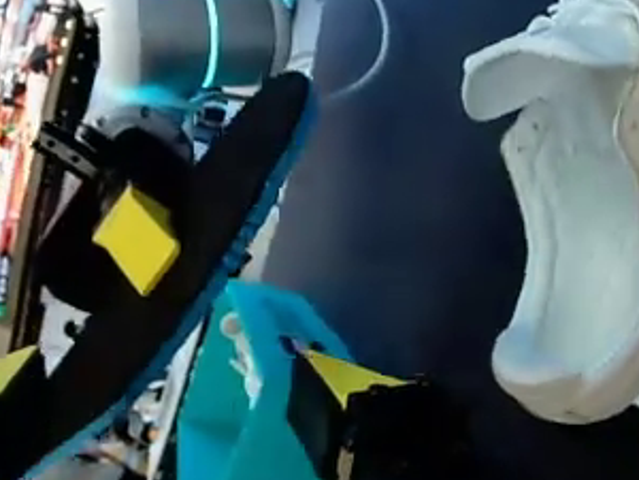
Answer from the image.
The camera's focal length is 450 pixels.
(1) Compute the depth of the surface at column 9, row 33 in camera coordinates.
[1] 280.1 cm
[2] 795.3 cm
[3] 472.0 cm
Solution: [3]
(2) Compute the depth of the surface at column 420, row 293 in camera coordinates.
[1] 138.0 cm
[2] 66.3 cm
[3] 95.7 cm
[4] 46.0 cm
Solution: [4]
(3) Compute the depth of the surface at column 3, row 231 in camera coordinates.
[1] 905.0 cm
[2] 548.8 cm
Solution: [2]
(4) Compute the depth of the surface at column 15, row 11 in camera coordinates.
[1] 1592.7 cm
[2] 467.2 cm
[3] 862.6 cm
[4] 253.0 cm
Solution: [2]
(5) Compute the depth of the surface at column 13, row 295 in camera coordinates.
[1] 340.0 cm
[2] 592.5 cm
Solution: [2]
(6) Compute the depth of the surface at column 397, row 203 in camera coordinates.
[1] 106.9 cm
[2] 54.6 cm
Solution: [2]
